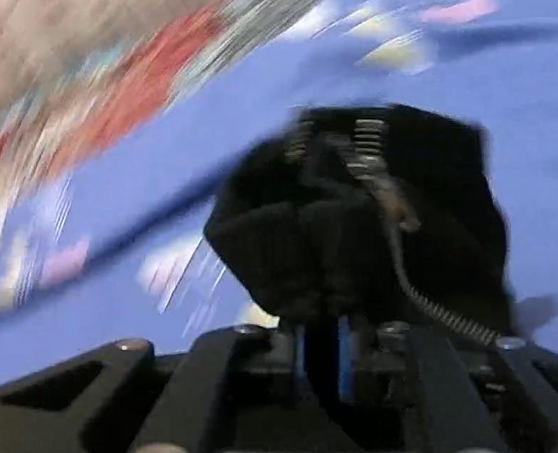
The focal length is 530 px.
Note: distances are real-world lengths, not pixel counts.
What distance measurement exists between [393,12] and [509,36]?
166 mm

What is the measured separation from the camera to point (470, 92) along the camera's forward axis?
0.523 meters

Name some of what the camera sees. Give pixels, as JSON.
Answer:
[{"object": "metal zipper", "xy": [396, 213]}, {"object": "pants", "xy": [360, 213]}]

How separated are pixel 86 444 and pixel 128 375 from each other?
18 millimetres

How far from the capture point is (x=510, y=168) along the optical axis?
39.3cm

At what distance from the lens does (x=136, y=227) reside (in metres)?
0.678

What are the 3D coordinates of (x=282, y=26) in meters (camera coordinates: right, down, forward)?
(0.003, -0.292, 0.753)

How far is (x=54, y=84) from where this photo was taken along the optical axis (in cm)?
142.0

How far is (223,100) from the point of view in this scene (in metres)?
0.713

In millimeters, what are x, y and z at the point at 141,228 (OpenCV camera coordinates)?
(-178, 4, 679)

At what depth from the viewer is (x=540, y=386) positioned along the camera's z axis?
0.072m

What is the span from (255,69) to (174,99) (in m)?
0.138

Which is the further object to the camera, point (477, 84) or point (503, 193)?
point (477, 84)

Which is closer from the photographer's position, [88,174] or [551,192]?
[551,192]

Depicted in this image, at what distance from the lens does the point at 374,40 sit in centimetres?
62.7

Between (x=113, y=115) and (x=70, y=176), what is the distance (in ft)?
0.510

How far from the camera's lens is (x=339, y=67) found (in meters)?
0.636

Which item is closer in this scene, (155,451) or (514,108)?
(155,451)
